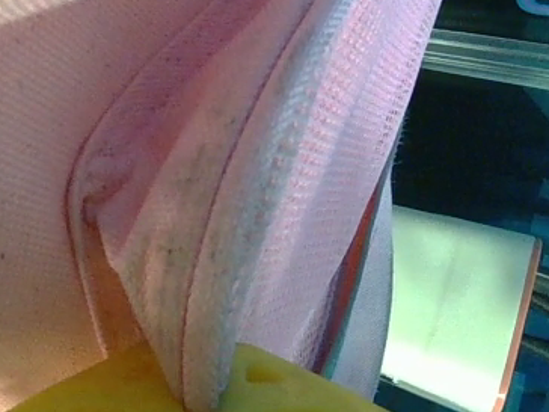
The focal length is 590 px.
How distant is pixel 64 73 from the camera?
0.243 ft

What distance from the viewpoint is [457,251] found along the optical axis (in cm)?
44.7

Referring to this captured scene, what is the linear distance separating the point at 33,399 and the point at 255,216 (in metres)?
0.036

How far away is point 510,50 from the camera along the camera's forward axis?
0.735 m

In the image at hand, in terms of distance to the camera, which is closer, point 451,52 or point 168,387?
point 168,387

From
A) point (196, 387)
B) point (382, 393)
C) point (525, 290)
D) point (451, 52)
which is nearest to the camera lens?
point (196, 387)

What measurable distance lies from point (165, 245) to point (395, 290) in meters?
0.393

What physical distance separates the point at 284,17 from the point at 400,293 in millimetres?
387

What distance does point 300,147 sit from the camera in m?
0.080

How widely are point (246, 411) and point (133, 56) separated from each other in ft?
0.166

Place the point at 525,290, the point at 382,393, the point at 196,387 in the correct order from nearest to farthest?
the point at 196,387 < the point at 525,290 < the point at 382,393

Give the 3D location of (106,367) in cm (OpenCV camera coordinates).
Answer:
(-2.3, 2.2, 8.0)

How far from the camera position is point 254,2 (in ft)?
0.298

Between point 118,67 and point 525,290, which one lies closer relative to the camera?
point 118,67

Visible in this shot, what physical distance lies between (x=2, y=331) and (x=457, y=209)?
2.244 ft

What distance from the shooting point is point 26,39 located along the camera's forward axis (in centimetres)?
6.7

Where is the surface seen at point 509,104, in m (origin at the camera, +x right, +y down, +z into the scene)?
(0.280, -0.123, 0.743)

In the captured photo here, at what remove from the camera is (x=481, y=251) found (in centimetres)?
44.4

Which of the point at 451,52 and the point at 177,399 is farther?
the point at 451,52

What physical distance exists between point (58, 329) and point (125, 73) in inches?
1.58

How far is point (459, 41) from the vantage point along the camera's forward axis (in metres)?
0.754

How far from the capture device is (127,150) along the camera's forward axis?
0.083 m

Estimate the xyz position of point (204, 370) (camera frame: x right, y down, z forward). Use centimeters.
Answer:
(-0.8, 1.9, 6.9)
